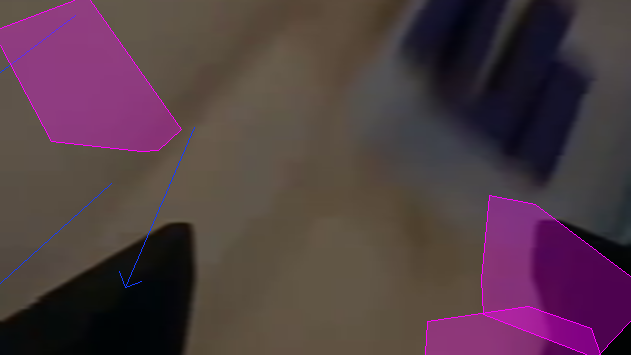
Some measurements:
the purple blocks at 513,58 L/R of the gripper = right
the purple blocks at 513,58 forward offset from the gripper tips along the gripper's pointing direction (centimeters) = 24
